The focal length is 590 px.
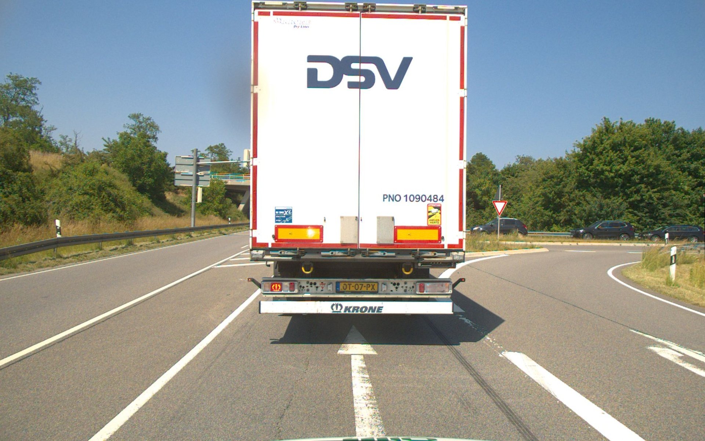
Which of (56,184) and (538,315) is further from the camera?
(56,184)

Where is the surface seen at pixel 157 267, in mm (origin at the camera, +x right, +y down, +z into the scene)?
(-6027, 1443, 17796)

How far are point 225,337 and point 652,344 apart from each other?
5445 millimetres

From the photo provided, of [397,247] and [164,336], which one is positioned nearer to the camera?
[397,247]

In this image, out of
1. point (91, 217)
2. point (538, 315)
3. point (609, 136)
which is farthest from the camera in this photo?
point (609, 136)

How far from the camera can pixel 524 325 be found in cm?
878

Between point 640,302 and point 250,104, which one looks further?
point 640,302

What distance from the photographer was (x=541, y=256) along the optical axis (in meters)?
26.3

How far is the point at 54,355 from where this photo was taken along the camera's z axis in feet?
21.4

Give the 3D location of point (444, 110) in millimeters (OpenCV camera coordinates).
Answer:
(1080, -1275, 7419)

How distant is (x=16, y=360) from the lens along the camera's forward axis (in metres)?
6.31

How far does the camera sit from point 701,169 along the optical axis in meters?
51.8

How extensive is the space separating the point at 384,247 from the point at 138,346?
10.3 feet

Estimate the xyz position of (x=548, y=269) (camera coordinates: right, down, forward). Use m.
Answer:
(6.31, 1.66, 19.66)

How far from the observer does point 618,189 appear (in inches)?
2019

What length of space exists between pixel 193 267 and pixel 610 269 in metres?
14.2

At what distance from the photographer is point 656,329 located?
28.2 ft

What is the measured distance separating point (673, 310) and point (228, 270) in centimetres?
1116

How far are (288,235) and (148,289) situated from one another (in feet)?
22.3

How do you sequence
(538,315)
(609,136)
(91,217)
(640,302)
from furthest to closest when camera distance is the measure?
(609,136), (91,217), (640,302), (538,315)

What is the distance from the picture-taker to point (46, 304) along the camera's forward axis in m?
10.3

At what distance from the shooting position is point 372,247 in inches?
273

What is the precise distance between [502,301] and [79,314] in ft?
24.0
